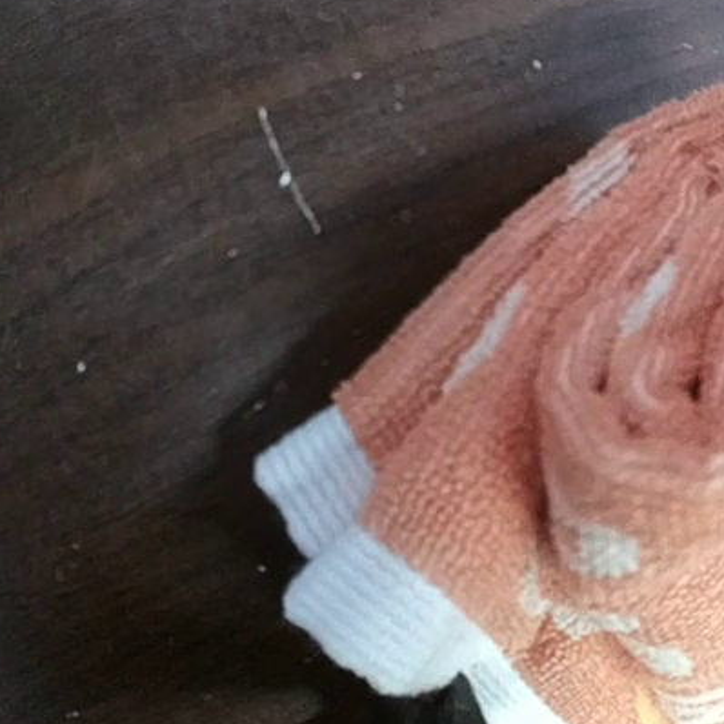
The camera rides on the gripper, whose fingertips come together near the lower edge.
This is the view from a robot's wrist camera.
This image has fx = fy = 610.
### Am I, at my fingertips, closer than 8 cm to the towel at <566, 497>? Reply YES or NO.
YES

